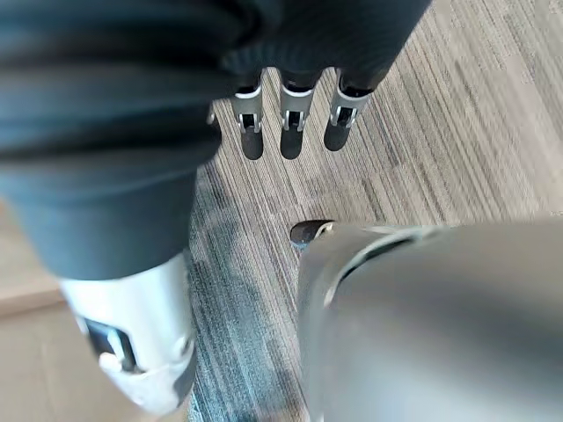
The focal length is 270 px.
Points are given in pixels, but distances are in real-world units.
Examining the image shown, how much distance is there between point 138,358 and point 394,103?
2.065ft

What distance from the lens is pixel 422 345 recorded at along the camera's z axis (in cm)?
7.9

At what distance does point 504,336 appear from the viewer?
6.6 centimetres

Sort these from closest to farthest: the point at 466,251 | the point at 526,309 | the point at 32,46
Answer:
the point at 32,46 → the point at 526,309 → the point at 466,251

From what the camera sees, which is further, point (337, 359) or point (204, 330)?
point (204, 330)

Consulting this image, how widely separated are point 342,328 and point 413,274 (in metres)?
0.037

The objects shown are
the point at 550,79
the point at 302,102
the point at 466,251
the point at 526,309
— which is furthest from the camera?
the point at 550,79

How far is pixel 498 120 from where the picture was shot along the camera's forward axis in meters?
0.530

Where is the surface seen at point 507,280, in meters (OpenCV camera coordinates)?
(0.066, 0.017, 0.075)

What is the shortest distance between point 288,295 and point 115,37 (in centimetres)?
57.7

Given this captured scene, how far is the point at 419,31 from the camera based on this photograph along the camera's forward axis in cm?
55.5

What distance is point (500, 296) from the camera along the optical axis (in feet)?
0.240

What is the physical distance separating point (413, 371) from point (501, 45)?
29.17 inches

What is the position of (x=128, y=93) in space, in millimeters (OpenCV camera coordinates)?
(-25, -22, 45)

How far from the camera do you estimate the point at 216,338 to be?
1.970 ft

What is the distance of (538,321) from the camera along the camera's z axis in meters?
0.063

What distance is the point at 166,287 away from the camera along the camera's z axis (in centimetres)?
7.2

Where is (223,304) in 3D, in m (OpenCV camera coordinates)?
(-0.114, 0.189, 0.600)

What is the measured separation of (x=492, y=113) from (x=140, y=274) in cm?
70.4

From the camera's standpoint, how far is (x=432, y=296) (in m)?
0.087

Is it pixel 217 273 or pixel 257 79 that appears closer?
pixel 257 79

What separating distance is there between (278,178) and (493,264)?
0.518 metres

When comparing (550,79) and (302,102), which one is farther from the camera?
(550,79)
